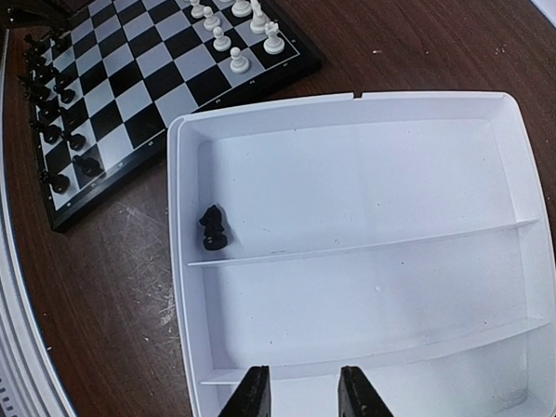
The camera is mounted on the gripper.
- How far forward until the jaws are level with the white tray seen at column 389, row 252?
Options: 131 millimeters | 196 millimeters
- 131 millimeters
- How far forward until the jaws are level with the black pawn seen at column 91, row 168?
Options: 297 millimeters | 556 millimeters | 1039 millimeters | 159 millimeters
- 159 millimeters
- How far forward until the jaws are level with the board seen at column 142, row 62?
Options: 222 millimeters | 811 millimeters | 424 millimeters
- 222 millimeters
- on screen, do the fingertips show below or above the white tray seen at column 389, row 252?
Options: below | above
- below
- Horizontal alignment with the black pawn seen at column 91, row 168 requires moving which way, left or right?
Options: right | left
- left
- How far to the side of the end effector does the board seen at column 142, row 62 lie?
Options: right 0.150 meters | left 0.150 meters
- left 0.150 meters
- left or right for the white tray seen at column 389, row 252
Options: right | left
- right
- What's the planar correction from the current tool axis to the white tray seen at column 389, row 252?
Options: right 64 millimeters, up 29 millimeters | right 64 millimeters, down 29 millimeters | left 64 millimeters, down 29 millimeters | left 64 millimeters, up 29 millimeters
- right 64 millimeters, down 29 millimeters
